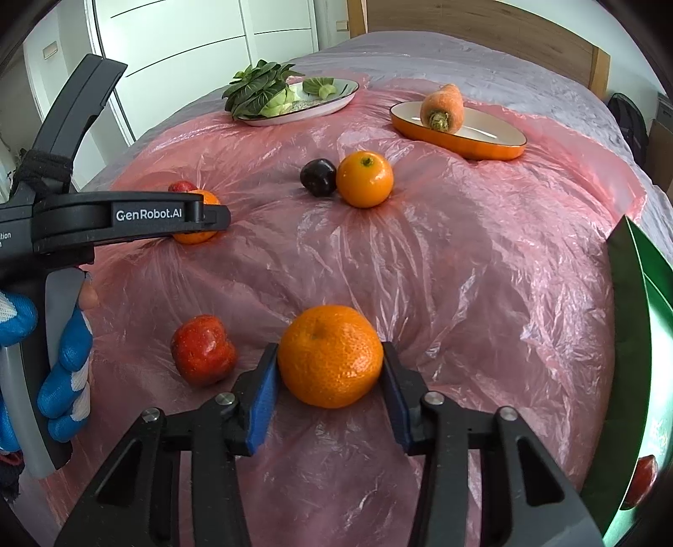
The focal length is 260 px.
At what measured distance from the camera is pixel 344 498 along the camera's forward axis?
7.2 centimetres

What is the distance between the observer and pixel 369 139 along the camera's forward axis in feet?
0.704

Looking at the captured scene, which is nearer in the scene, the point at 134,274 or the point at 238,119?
the point at 134,274

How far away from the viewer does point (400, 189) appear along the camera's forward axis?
6.57 inches

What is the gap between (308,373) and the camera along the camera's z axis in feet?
0.301

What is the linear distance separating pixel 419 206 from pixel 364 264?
0.183ft

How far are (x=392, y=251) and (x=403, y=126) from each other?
0.177m

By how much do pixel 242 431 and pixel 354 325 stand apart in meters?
0.056

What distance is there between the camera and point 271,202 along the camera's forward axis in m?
0.179

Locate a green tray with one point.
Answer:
(643, 302)

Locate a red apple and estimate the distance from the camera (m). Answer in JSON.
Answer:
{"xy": [201, 349], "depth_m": 0.102}

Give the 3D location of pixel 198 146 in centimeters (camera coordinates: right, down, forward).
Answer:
(-15.3, -16.0, 24.7)

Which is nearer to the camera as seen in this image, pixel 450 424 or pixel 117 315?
pixel 450 424

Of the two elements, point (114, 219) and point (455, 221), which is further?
point (455, 221)

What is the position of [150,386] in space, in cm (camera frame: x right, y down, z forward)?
(-9.5, 5.6, 10.6)

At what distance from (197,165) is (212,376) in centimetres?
21.2

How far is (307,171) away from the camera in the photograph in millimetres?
174

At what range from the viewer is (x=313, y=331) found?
0.098 metres

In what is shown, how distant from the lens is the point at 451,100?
0.666 ft
